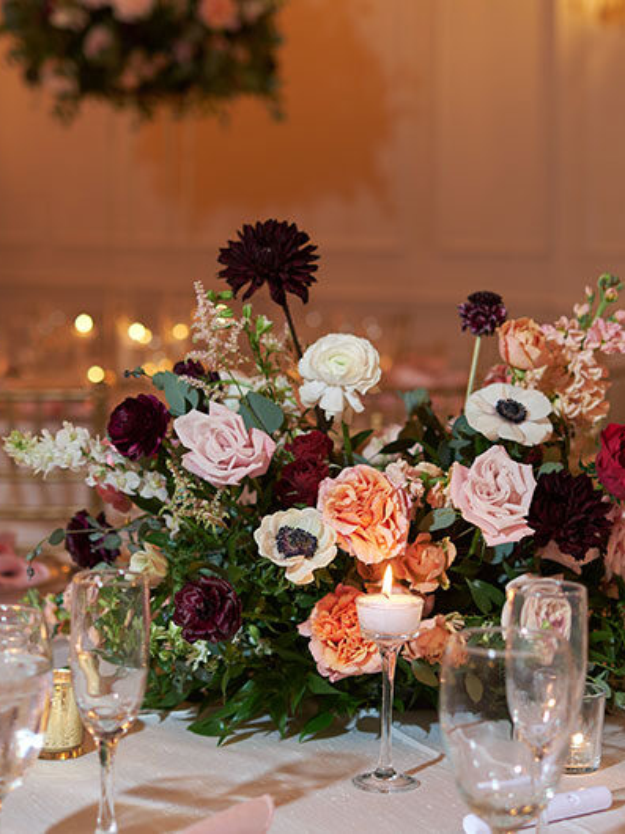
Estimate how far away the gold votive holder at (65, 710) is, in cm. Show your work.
Endpoints: (68, 667), (53, 761)
Physical span ≈ 8.3 cm
Span in the image = √((68 − 53)² + (761 − 667)²) = 95 px
Focal length ≈ 2820 px
Distance from the camera = focal length × physical span / span in the image = 2820 × 8.3 / 95 = 246.4 cm
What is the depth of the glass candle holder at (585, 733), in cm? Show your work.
Endpoints: (596, 692), (580, 775)
Physical span ≈ 7.3 cm
Span in the image = √((596 − 580)² + (775 − 692)²) = 85 px
Distance from the camera = focal length × physical span / span in the image = 2820 × 7.3 / 85 = 242.2 cm
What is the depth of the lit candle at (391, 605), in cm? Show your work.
Endpoints: (362, 594), (408, 639)
Physical span ≈ 5.4 cm
Span in the image = √((408 − 362)² + (639 − 594)²) = 64 px
Distance from the camera = focal length × physical span / span in the image = 2820 × 5.4 / 64 = 237.9 cm
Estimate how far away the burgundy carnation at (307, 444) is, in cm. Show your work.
Endpoints: (286, 445), (334, 445)
Physical span ≈ 4.2 cm
Span in the image = 334 − 286 = 48 px
Distance from the camera = focal length × physical span / span in the image = 2820 × 4.2 / 48 = 246.8 cm
